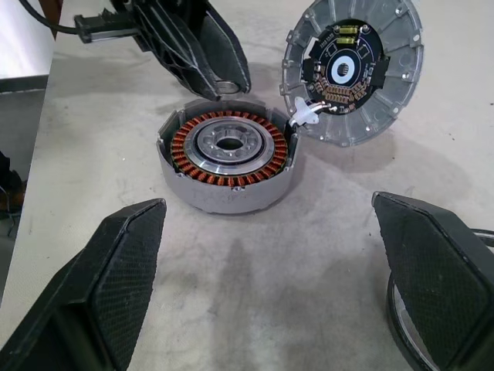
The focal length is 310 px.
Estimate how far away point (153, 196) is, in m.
0.188
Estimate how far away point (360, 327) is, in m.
0.140
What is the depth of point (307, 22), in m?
0.186
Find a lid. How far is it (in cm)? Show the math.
Pixel: (352, 62)
Edges: (282, 73), (420, 73)
Apparent size = 420 - 282 = 138 px
Physical size ≈ 8.3 cm
Distance from the camera = focal length · physical size / apparent size = 310 · 8.3 / 138 = 18.6 cm
